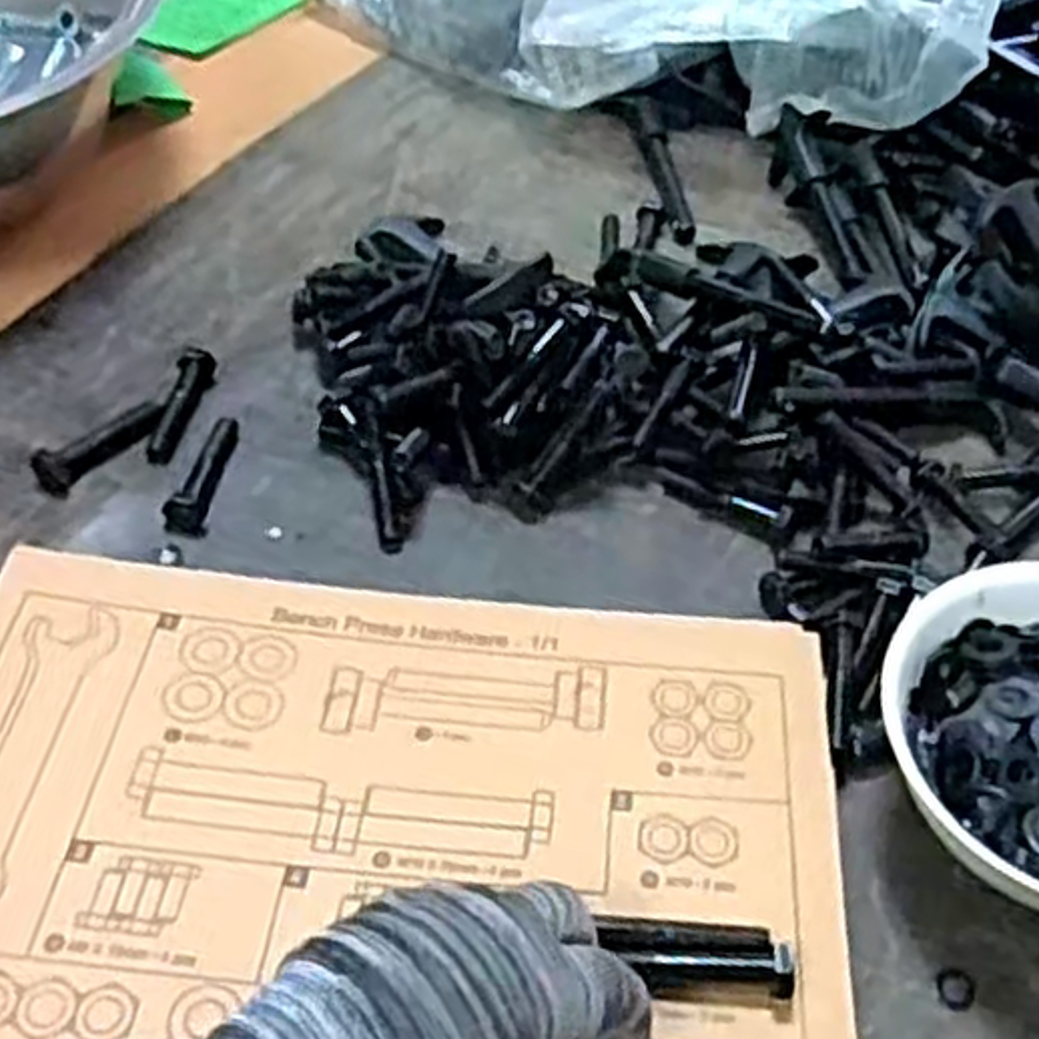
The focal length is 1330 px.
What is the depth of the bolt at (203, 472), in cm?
55.0
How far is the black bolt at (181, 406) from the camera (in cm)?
57.9
